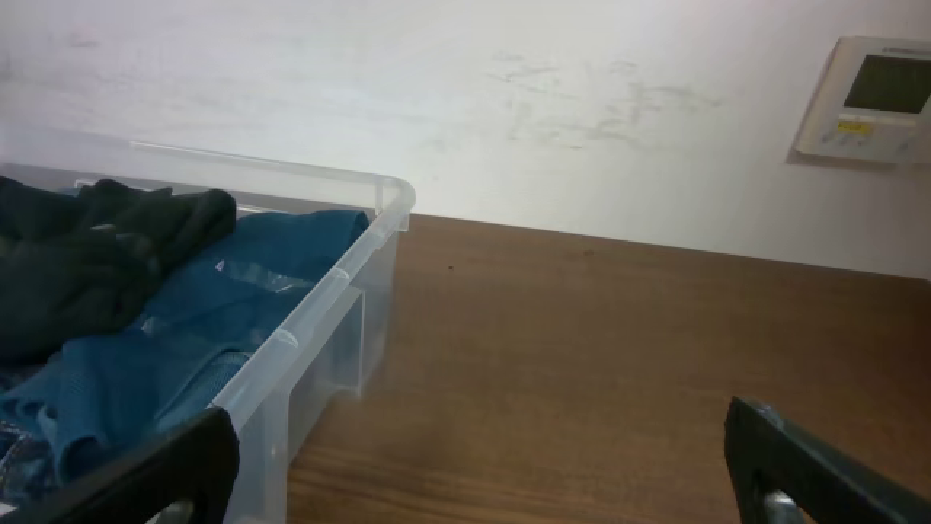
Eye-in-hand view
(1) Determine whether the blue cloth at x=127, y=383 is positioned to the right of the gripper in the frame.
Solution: no
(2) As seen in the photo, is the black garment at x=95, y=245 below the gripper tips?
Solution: no
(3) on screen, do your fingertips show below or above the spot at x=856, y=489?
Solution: above
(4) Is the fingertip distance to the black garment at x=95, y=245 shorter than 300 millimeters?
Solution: yes
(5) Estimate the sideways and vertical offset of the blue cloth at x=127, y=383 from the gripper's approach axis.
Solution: left by 14.5 centimeters / down by 6.2 centimeters
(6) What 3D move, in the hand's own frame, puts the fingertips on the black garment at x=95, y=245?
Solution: left by 19.5 centimeters / down by 2.4 centimeters / forward by 15.5 centimeters
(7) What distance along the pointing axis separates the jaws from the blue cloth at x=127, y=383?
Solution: 8.9 centimeters
